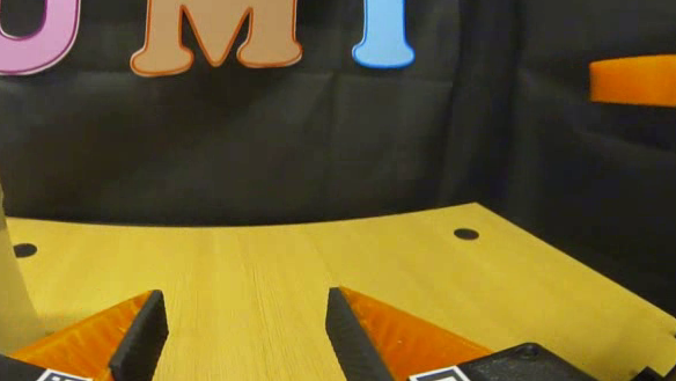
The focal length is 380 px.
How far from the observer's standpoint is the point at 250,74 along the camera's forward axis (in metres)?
0.627

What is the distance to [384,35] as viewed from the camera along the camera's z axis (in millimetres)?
695

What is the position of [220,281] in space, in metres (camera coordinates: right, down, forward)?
(-0.160, 0.156, 0.500)

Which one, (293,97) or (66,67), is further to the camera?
(293,97)

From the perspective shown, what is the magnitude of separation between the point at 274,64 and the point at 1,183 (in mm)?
611

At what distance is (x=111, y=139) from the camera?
1.833ft

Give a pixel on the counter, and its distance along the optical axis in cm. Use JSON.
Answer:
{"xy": [249, 265], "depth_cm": 55.0}

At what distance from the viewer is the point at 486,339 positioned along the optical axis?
1.369 ft

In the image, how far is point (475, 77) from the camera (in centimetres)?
79.1

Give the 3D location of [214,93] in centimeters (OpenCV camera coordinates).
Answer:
(-22.1, -19.8, 61.2)

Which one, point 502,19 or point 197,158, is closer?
point 197,158

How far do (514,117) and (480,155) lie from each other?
136 mm

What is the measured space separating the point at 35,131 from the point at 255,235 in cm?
46.2

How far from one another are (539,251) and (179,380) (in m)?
0.630

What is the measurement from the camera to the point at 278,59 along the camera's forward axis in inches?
25.16

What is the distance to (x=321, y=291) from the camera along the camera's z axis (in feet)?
1.677

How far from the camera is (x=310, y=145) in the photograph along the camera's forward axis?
749 millimetres
